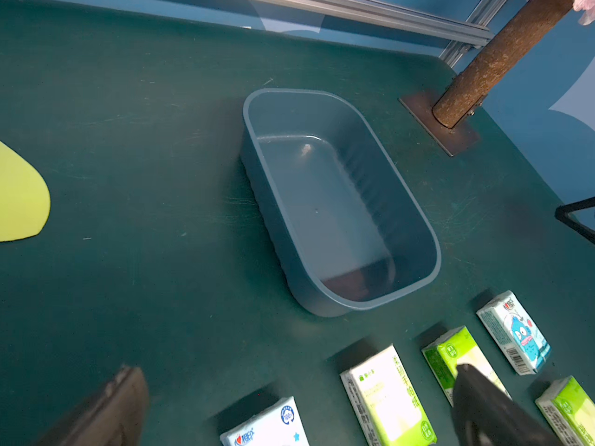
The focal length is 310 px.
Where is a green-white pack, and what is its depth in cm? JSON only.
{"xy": [396, 426], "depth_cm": 24.2}
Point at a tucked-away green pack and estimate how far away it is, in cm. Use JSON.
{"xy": [455, 350], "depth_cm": 30.0}
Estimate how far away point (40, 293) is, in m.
0.222
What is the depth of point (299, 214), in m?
0.342
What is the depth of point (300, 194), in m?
0.357
